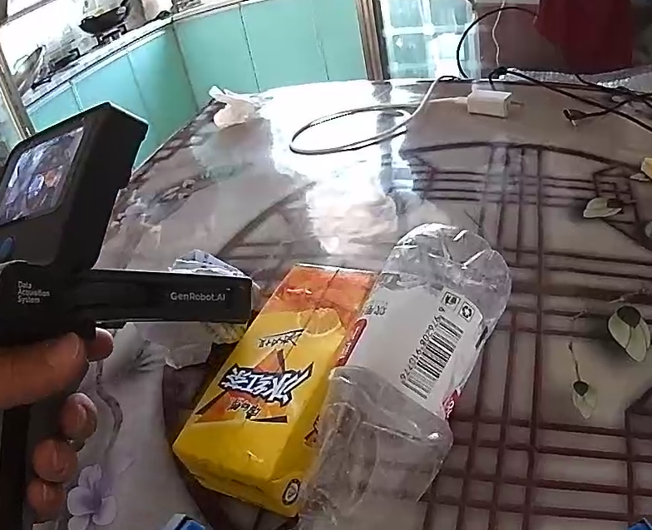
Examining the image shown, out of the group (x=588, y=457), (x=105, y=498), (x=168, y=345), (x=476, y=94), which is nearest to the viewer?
(x=588, y=457)

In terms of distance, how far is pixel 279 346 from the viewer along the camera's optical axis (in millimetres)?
253

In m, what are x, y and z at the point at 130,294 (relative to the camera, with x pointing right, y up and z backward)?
(-0.082, -0.009, -0.203)

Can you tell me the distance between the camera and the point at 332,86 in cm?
69.7

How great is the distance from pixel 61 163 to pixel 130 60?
2570 millimetres

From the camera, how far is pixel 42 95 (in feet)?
6.10

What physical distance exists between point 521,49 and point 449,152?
70.0 cm

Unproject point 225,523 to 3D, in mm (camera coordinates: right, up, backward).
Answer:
(-52, -120, -219)

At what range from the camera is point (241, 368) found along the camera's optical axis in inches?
9.66

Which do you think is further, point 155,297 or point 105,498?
point 105,498

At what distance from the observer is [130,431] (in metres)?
0.28

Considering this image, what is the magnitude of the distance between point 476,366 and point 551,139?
30.2cm

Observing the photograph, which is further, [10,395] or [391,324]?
[391,324]

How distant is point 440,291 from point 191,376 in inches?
6.63

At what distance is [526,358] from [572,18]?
891 millimetres

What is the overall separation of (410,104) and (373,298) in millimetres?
422

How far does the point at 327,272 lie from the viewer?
289 millimetres

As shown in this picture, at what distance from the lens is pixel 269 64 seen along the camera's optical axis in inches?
106.36

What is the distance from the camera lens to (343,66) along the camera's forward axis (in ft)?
8.56

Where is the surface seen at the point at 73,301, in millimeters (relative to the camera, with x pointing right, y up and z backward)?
(-100, -9, -186)

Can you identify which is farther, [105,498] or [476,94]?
[476,94]

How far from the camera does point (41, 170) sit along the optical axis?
0.695 ft

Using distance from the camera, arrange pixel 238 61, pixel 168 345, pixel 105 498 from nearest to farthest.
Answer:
pixel 105 498 → pixel 168 345 → pixel 238 61
